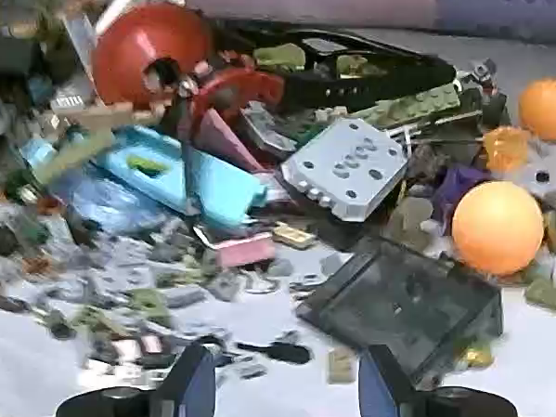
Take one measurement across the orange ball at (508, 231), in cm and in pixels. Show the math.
True size ≈ 4.0 cm
Edges: (454, 213), (541, 242)
Size in the image = √((541 − 454)² + (242 − 213)²) = 92 px
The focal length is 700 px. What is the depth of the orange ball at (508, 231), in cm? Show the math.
Depth = focal length × true size ÷ size in the image = 700 × 4.0 ÷ 92 = 30.4 cm
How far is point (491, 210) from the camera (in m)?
0.29
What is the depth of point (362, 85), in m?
0.39
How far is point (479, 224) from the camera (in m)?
0.29
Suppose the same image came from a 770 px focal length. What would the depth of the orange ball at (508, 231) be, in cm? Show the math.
Depth = focal length × true size ÷ size in the image = 770 × 4.0 ÷ 92 = 33.5 cm
